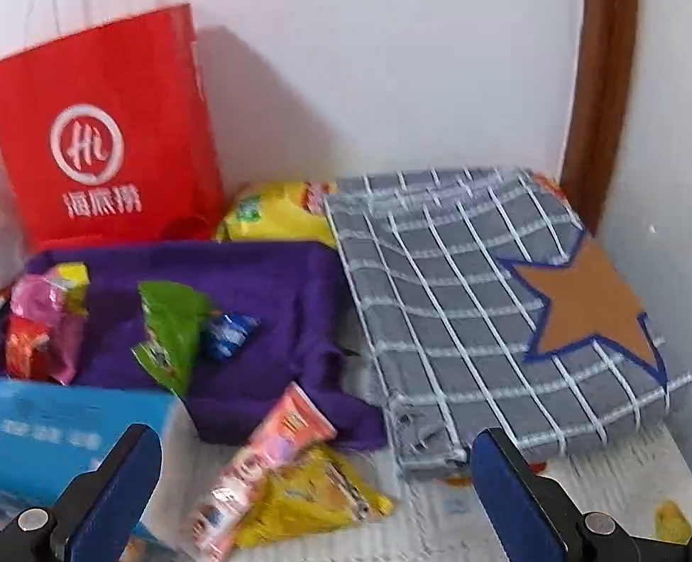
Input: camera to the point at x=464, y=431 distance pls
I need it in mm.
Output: ~247 mm
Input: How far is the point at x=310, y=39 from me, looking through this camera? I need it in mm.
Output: ~432 mm
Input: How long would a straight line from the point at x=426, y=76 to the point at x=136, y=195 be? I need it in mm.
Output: ~347 mm
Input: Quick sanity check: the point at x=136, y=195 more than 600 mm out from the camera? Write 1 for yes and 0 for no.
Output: 0
